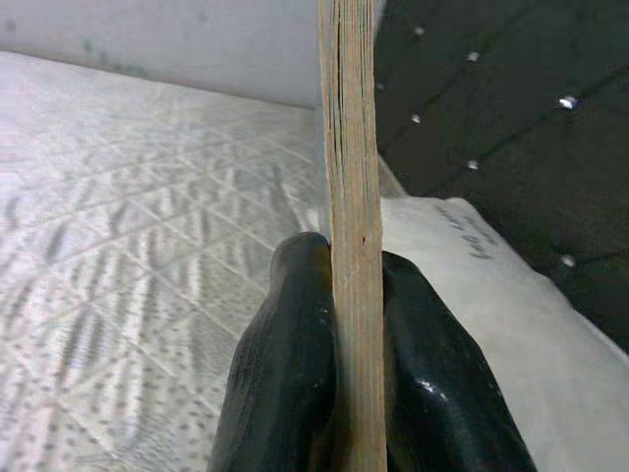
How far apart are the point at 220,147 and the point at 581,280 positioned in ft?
2.565

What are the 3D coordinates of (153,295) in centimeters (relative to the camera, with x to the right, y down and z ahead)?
(-23.1, 8.6, 55.8)

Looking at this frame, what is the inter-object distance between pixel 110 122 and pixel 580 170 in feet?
3.105

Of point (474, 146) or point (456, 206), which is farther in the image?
point (474, 146)

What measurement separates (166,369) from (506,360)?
15.07 inches

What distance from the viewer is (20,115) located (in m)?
0.849

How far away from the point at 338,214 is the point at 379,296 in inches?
0.64

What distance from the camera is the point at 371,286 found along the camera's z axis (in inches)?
2.66

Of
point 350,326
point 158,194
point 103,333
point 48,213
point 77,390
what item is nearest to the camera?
point 350,326

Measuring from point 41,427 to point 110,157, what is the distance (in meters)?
0.561

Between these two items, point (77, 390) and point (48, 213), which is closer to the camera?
point (77, 390)

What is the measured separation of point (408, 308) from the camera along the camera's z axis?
2.67 inches

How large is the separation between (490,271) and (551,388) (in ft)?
0.534

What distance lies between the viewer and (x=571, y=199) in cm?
59.0

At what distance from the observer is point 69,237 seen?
605 millimetres

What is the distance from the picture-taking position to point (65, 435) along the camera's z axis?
0.393m

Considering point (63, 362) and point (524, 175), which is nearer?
point (63, 362)

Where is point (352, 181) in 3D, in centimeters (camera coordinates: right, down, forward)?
(0.6, -1.0, 7.4)

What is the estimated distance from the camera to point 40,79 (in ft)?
3.312

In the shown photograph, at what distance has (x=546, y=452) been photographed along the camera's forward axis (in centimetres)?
34.8

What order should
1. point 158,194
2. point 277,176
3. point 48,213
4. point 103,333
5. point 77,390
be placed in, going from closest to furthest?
1. point 77,390
2. point 103,333
3. point 48,213
4. point 158,194
5. point 277,176

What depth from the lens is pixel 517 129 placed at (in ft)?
2.277

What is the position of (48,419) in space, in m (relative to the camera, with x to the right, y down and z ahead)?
(-0.272, 0.186, 0.400)
